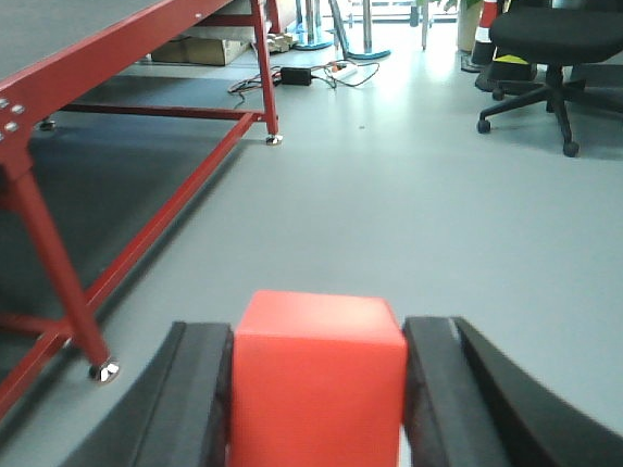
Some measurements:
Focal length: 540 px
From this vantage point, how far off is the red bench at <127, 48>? 130.3 centimeters
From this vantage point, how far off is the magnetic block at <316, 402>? 10.1 centimeters
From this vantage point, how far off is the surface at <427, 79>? 279.9 centimeters
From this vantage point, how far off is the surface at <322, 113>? 258.4 centimeters
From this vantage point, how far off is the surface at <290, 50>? 338.2 centimeters
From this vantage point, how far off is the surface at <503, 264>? 160.1 centimeters
